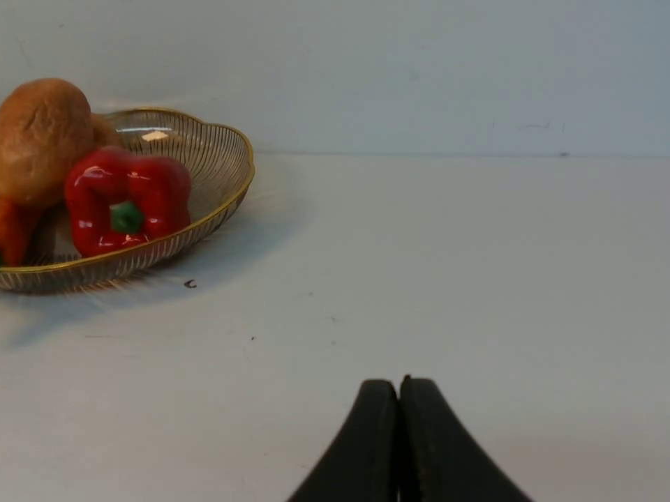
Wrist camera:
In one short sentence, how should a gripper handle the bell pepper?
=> It should grasp the pepper gently around its sides to avoid bruising or crushing it.
Please report the distance between the lens and the point at (68, 138). Answer in cm. Use a full sentence.
=> The scene depth at the point at (68, 138) is 42.2 cm.
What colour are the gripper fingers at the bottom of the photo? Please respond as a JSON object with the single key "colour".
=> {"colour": "black"}
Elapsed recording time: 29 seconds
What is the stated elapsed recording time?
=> 29 seconds
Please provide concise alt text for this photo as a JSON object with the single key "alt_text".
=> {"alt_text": "A ribbed bowl of food items at the left of a pale surface, with dark gripper fingers at the bottom edge."}
